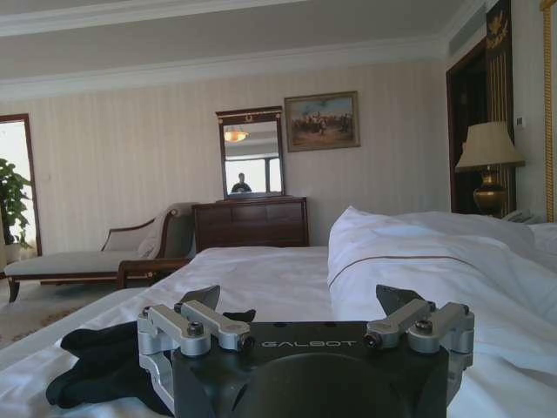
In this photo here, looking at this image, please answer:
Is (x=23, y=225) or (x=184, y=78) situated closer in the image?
(x=184, y=78)

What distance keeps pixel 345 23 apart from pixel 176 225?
8.232 feet

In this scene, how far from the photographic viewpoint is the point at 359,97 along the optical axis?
3.70 meters

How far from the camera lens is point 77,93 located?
13.045 feet

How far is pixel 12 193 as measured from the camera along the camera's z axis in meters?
4.41

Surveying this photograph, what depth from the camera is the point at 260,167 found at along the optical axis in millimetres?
3808

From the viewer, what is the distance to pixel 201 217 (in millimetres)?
3458

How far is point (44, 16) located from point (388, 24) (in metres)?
3.08

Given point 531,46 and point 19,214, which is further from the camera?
point 19,214

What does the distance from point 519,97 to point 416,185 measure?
1.42 metres

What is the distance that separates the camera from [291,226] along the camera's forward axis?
3377 millimetres

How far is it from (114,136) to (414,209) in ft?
11.47

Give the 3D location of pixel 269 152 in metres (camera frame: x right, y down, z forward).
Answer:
(-0.111, -0.666, 3.786)

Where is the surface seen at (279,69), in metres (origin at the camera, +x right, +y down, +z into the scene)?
(0.005, -1.583, 3.761)

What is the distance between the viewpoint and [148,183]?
156.20 inches

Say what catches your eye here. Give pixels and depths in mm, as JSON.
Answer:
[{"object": "T-shirt", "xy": [109, 365], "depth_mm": 542}]

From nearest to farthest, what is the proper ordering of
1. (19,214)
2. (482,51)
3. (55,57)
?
(482,51) < (55,57) < (19,214)

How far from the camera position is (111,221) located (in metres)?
4.03
